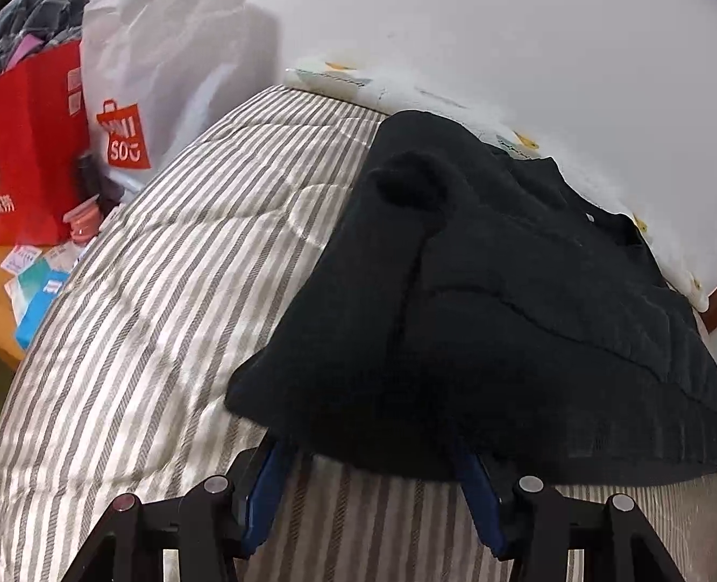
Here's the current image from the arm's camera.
How much farther away does the spot at <273, 366> sit than the spot at <500, 507>? A rough figure will do. roughly 2 inches
Depth reading at the spot at <526, 177>? A rough figure will do. roughly 11 inches
What is the depth value of the spot at <357, 156>? A rough figure will do. roughly 10 inches
Which is closer to the camera if you compare the spot at <334, 135> and the spot at <485, 529>? the spot at <485, 529>
